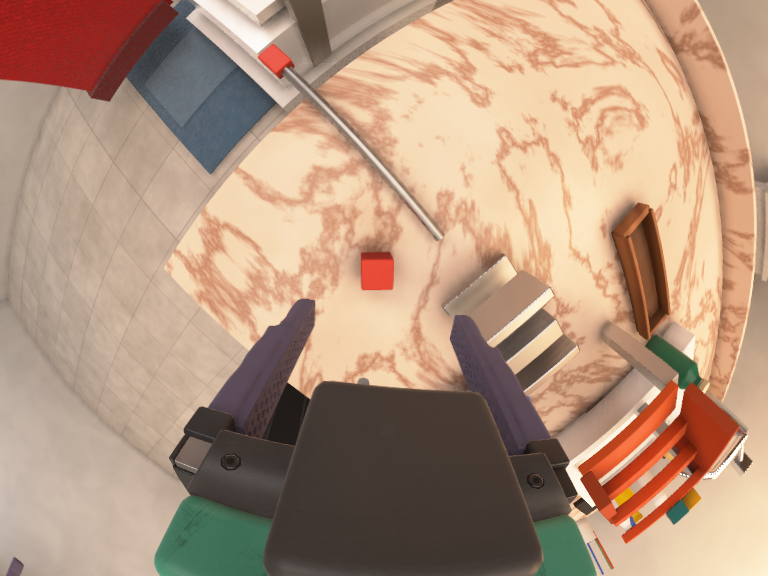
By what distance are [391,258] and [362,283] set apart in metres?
0.035

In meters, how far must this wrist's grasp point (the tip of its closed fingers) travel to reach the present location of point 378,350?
0.170

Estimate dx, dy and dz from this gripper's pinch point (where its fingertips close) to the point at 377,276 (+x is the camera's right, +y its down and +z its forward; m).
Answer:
(-0.006, -0.029, 0.096)

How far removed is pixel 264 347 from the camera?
0.356 ft

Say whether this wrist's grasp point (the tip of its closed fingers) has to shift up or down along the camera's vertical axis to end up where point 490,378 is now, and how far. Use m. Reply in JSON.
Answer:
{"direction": "down", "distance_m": 0.017}

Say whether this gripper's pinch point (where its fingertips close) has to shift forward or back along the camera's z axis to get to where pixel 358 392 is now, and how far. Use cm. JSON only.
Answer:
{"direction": "back", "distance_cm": 12.2}

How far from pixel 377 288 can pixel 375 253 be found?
0.116 ft

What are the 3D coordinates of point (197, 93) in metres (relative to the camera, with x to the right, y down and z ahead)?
(-0.794, -0.828, 0.857)

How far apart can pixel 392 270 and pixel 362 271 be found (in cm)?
2.7

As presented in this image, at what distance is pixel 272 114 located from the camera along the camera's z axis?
95.8 centimetres

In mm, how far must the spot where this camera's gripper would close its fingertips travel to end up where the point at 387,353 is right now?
173

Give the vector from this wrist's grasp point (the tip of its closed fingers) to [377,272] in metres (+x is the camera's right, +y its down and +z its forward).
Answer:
(-0.006, -0.033, 0.095)

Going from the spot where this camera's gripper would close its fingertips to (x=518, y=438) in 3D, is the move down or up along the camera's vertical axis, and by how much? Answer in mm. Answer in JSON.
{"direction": "down", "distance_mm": 28}

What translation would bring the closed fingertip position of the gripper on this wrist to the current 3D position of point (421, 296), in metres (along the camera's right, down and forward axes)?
(0.040, -0.010, 0.141)

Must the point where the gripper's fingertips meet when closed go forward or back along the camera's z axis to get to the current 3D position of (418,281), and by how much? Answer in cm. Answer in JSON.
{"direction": "forward", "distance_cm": 13.4}

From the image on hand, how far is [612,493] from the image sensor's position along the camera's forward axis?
0.221 m

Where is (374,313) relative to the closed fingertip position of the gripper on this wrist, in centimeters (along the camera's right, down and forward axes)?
(-1.0, 0.9, 14.3)

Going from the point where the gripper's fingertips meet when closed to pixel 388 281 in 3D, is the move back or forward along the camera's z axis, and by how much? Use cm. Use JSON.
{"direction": "forward", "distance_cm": 9.9}

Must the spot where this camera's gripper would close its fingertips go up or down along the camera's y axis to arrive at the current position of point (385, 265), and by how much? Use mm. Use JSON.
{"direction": "up", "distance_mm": 39}

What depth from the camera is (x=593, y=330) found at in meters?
0.355
